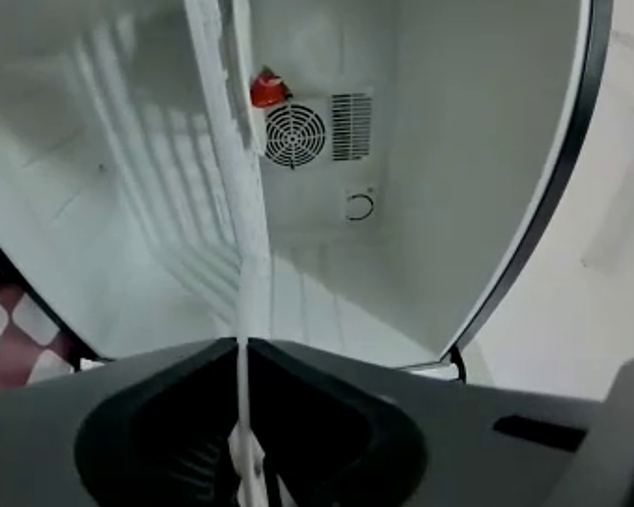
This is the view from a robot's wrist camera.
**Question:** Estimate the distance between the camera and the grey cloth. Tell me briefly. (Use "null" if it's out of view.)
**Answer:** null

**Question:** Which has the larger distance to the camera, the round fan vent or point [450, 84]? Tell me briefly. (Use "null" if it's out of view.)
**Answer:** The round fan vent is deeper.

